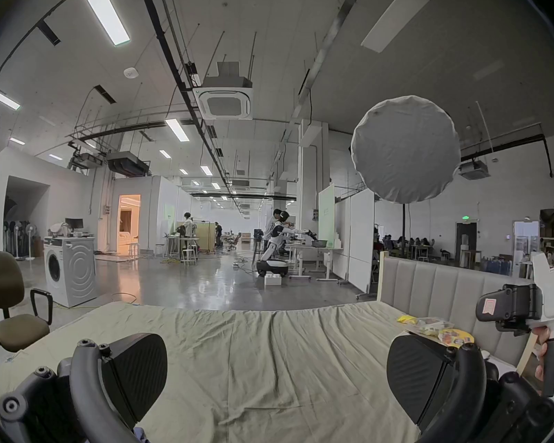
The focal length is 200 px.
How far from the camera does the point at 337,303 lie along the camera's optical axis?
2563mm

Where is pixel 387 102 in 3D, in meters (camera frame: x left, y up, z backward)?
(-0.696, 0.782, -0.992)

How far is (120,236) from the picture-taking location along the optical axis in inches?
230.57

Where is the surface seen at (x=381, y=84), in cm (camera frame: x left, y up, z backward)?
(-278.1, 379.4, -402.0)

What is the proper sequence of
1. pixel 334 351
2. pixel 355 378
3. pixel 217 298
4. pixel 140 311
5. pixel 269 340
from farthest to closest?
1. pixel 217 298
2. pixel 140 311
3. pixel 269 340
4. pixel 334 351
5. pixel 355 378

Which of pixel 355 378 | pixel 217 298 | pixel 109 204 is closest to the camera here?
pixel 355 378

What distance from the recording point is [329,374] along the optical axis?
52.7 cm

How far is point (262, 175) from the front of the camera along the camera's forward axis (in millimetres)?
8351

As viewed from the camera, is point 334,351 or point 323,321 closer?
point 334,351

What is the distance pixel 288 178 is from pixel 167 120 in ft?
16.914

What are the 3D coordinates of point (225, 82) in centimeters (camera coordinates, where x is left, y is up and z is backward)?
(84.1, 232.8, -271.6)

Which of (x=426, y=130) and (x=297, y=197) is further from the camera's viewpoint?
(x=297, y=197)

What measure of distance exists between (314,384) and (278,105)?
6.805m

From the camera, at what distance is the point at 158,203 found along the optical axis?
20.537 feet

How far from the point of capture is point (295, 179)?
7702mm

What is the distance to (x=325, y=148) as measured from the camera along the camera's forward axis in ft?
21.690

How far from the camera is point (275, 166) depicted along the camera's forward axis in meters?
8.148

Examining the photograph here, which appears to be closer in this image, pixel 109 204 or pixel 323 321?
pixel 323 321

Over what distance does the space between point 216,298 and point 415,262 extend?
2.681m

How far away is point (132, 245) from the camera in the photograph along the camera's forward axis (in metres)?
5.590

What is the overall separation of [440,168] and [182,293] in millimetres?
3580

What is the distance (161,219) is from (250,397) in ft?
23.958

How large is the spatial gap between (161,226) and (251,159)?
4638 millimetres
